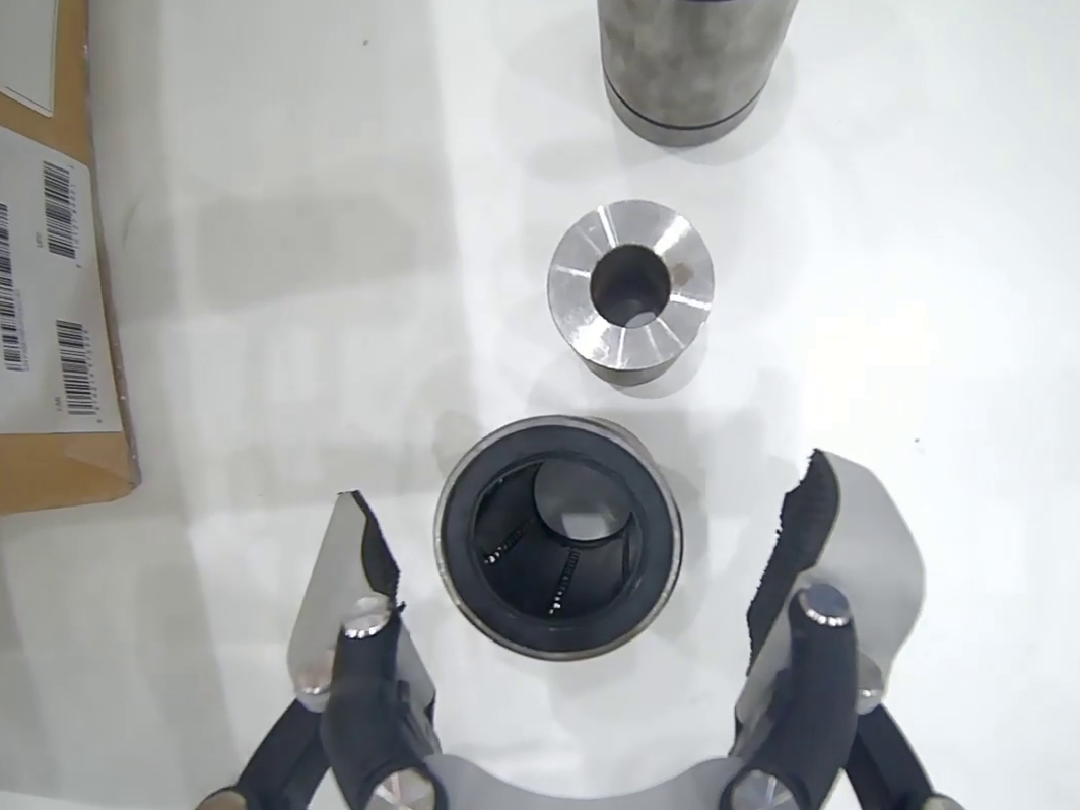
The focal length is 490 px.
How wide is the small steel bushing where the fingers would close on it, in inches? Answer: about 1.5 inches
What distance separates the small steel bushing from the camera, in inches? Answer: about 4.4 inches
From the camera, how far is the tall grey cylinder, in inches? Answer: about 4.3 inches
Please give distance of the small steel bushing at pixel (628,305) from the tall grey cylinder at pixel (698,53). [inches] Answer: about 2.5 inches
